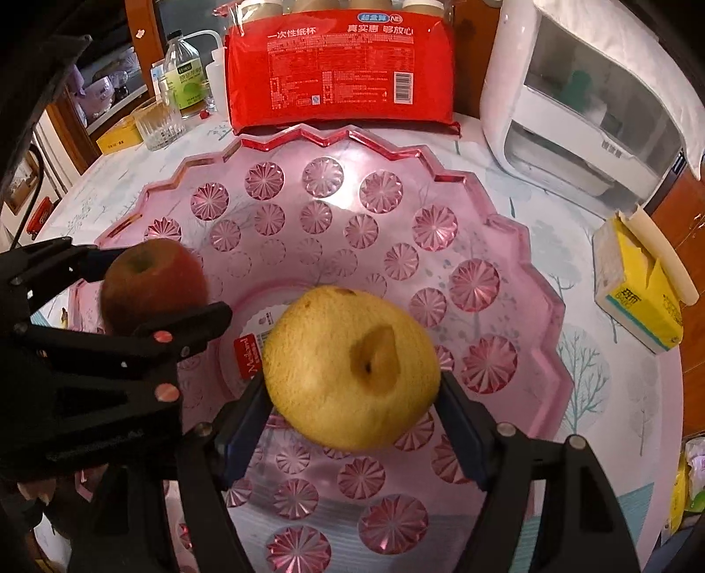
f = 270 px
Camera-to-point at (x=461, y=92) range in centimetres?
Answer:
Close to 31 cm.
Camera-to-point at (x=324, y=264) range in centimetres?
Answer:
Close to 18 cm.
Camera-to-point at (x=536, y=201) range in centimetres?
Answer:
Close to 24 cm.
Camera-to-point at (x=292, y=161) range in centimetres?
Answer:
Close to 17 cm.
